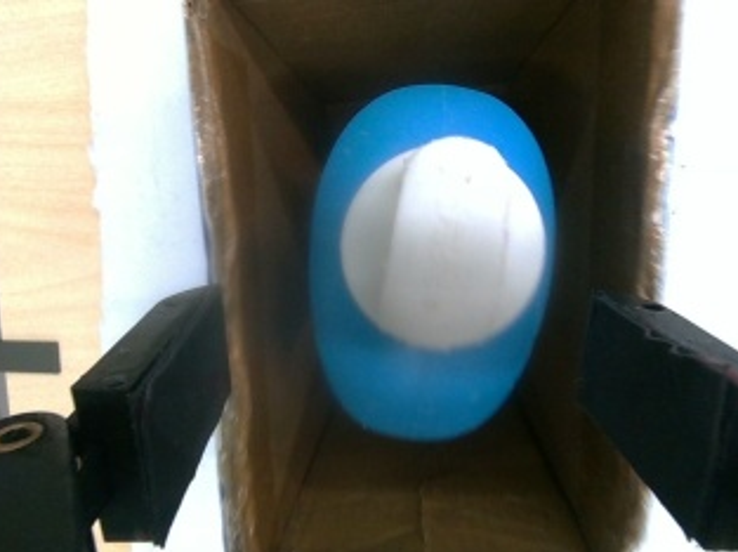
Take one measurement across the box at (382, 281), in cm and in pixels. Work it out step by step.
True size ≈ 9.0 cm
Edges: (222, 281), (654, 281)
Size in the image = 654 − 222 = 432 px
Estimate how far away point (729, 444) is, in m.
0.063
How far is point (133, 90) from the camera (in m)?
0.290
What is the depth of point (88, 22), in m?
0.295
